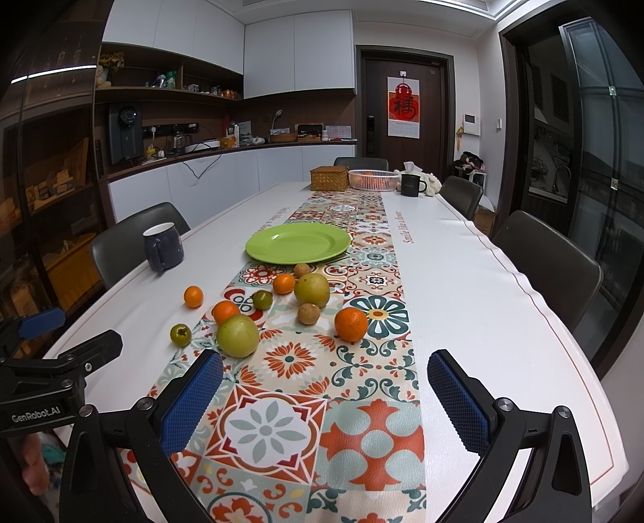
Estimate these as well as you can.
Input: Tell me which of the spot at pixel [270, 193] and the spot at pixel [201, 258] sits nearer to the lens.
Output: spot at pixel [201, 258]
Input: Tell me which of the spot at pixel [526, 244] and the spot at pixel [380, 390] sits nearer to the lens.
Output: spot at pixel [380, 390]
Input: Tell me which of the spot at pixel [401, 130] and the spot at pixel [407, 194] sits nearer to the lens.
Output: spot at pixel [407, 194]
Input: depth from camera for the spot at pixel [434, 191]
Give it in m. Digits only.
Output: 1.031
